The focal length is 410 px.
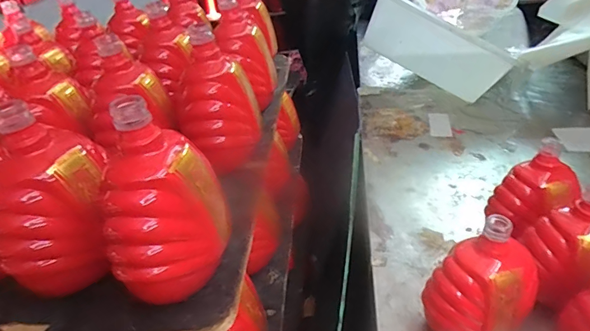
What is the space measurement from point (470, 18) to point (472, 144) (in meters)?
0.568

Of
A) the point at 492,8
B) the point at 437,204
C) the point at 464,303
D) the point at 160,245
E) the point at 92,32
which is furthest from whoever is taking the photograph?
the point at 492,8

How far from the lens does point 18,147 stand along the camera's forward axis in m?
0.324

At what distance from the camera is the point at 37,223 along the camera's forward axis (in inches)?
12.95

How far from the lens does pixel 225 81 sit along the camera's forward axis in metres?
0.475

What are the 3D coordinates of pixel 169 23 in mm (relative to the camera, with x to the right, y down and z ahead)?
(-179, -203, 589)

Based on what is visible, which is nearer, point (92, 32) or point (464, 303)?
point (464, 303)

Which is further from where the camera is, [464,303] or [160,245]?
[464,303]

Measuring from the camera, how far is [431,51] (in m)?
0.996

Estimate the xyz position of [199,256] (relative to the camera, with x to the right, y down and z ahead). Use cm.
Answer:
(-7.9, 7.5, 34.0)

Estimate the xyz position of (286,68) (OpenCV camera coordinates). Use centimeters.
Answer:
(-1.5, -18.1, 77.2)

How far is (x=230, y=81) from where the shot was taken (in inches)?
18.98

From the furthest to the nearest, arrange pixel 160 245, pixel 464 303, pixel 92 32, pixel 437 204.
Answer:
pixel 437 204 → pixel 92 32 → pixel 464 303 → pixel 160 245

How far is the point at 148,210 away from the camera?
312 millimetres

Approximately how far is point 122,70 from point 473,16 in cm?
111.9

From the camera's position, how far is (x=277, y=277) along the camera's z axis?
599 millimetres

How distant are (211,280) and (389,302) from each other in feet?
0.939

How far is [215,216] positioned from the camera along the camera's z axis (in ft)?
1.144

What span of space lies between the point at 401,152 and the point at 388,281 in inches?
13.88

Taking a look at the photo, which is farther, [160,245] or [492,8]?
[492,8]

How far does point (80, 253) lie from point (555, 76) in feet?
3.961

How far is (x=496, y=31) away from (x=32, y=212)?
3.818 feet

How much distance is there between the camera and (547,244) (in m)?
0.500
